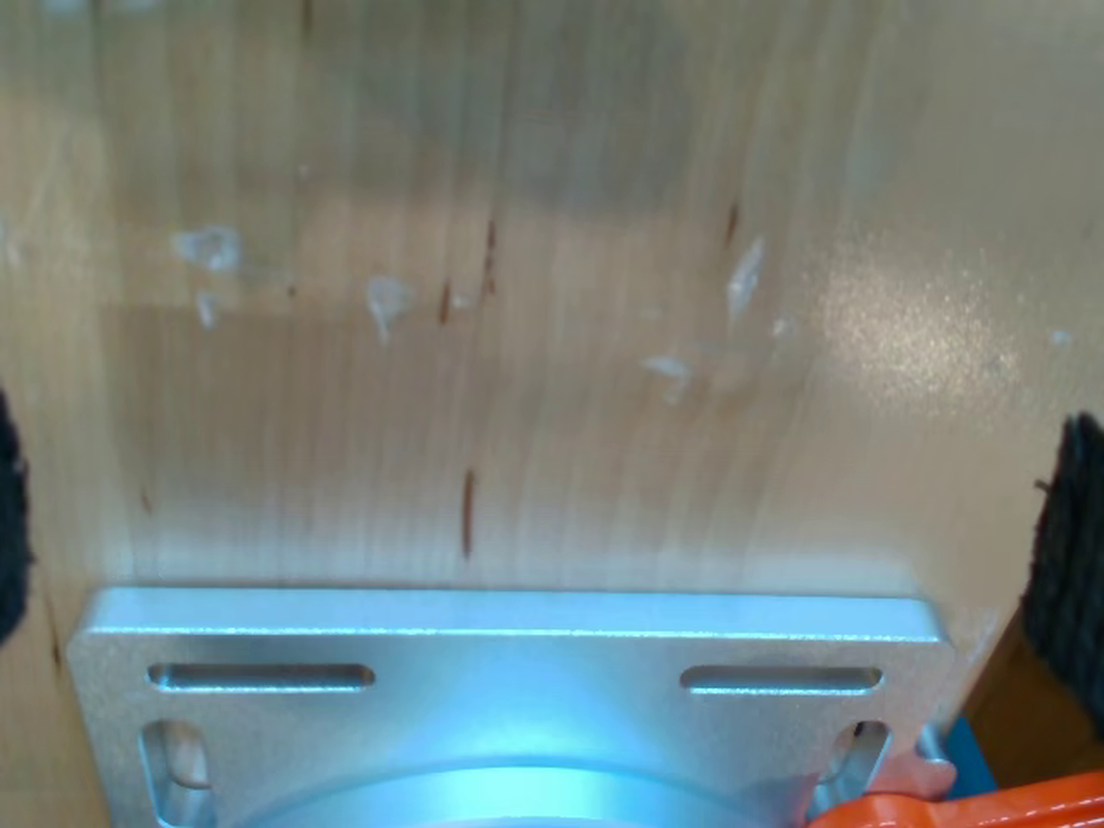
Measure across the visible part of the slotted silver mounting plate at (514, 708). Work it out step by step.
Actual size: about 12.3 cm
Opposite edges: (83, 708), (932, 708)
Apparent size = 932 - 83 = 849 px
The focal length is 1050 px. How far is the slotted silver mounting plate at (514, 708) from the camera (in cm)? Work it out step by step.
Depth = focal length * actual size / apparent size = 1050 * 12.3 / 849 = 15.2 cm
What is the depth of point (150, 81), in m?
0.102
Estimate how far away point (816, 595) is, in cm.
15.2
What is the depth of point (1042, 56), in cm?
10.8
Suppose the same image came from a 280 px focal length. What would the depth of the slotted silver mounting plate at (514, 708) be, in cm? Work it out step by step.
Depth = focal length * actual size / apparent size = 280 * 12.3 / 849 = 4.1 cm
